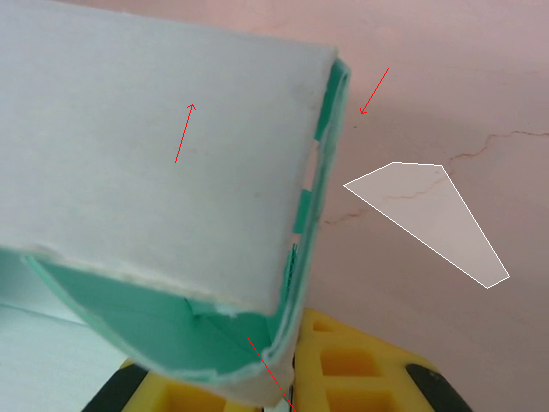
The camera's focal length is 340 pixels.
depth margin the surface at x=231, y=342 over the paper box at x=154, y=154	3.1 centimetres
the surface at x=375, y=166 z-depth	15.0 centimetres
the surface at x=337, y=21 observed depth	18.3 centimetres
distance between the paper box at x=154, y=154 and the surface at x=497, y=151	15.7 centimetres
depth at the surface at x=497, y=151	14.8 centimetres
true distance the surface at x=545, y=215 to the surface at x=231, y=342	13.9 centimetres
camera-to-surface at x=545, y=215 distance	13.6 centimetres
